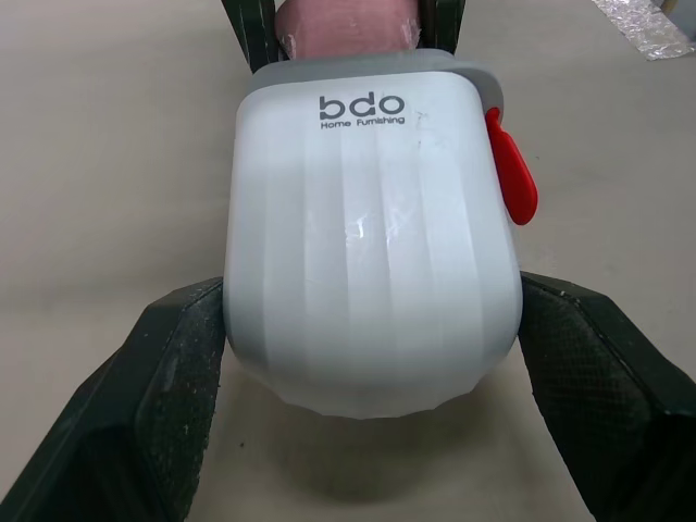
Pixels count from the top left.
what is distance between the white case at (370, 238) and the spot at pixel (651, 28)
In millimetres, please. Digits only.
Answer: 196
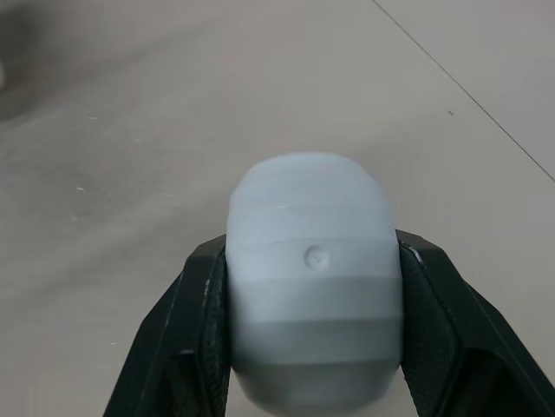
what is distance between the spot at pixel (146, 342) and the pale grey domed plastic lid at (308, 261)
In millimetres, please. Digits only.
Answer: 34
